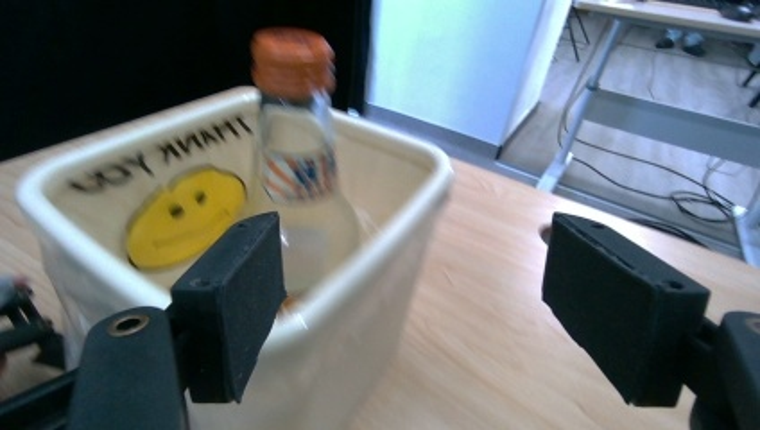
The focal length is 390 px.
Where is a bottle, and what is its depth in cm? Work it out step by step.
Location: (294, 79)
Edge pixels: (258, 166), (335, 154)
Size in the image = √((335 − 258)² + (166 − 154)²) = 78 px
Real size ≈ 3.0 cm
Distance = focal length × real size ÷ size in the image = 390 × 3.0 ÷ 78 = 15.0 cm
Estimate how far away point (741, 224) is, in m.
1.54
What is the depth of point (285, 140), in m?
0.14
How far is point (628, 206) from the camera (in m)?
1.65
